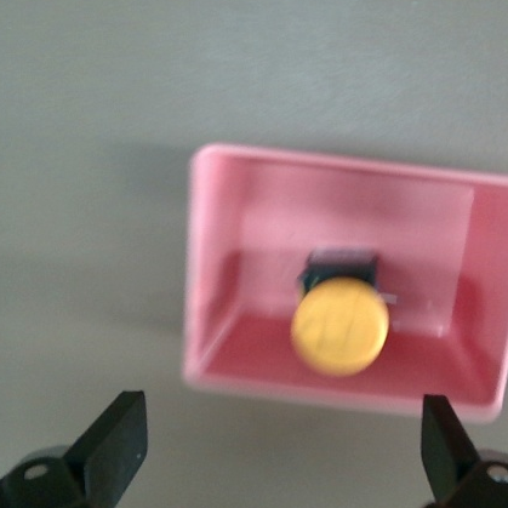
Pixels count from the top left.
Quick one: is the yellow button near 342,318 under 3 cm wide? Answer: no
Out of the pink bin near 452,234 and the yellow button near 342,318, which one is the farther away? Answer: the pink bin
